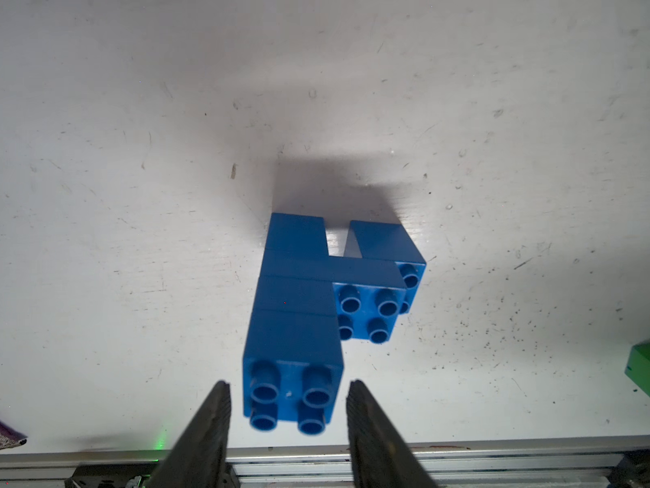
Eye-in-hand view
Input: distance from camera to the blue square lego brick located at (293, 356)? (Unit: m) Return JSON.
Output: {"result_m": 0.085}
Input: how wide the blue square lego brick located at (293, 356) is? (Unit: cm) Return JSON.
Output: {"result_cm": 3.0}
